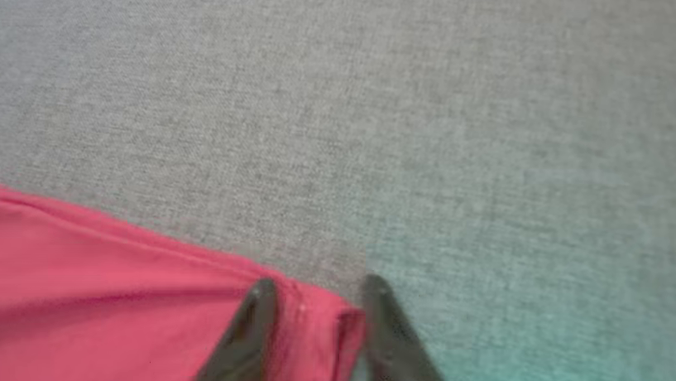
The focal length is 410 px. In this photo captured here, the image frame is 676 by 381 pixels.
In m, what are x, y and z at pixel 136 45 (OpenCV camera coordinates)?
(-0.070, -0.050, 0.147)

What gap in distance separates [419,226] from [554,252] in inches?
1.23

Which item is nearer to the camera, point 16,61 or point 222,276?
point 222,276

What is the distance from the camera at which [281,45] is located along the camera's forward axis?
13.9cm

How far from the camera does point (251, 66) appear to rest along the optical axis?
13.5 cm

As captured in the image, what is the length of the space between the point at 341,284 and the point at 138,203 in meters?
0.062

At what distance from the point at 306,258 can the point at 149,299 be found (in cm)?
4.2

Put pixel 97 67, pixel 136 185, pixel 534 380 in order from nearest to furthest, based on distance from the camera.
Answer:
pixel 534 380, pixel 136 185, pixel 97 67

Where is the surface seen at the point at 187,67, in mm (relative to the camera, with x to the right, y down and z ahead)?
(-49, -40, 138)

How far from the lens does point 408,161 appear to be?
4.39 inches

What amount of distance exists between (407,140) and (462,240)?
1.25 inches

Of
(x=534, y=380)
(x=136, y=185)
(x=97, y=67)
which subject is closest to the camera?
(x=534, y=380)

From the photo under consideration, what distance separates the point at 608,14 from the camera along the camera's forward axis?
0.136 metres

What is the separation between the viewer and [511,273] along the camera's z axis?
0.095m

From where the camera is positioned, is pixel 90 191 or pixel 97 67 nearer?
pixel 90 191

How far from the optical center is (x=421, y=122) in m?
0.118

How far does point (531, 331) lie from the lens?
88mm

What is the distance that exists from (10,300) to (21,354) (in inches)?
0.59

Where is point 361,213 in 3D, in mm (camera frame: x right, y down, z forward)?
(6, 6, 105)

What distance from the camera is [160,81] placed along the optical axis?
0.136m

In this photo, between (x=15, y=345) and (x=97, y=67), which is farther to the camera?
(x=97, y=67)

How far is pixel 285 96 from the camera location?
0.127 metres

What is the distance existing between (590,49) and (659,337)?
8.3 centimetres
